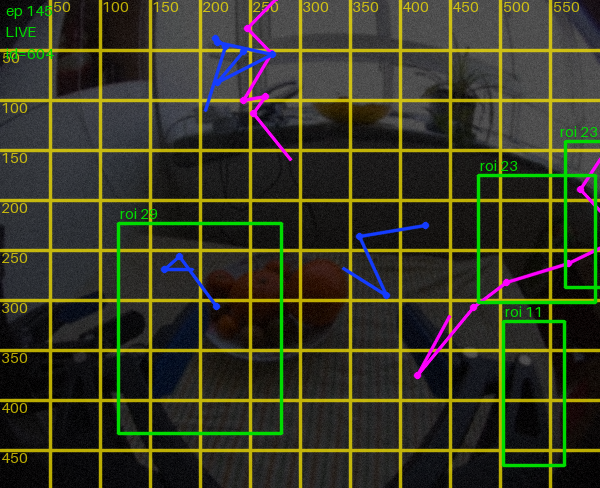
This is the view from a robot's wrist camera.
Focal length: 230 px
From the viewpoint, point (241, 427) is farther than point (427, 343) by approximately 8 centimetres.
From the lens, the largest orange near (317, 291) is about 21 centimetres away.
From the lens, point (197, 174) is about 55 centimetres away.
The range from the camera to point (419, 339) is 8 centimetres.
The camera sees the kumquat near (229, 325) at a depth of 22 centimetres.
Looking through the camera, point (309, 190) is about 52 centimetres away.
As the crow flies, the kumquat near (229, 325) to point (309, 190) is 37 centimetres.
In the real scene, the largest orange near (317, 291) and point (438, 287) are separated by 21 centimetres, point to point.
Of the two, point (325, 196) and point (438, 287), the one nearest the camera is point (438, 287).
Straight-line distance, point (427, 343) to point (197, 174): 61 centimetres.
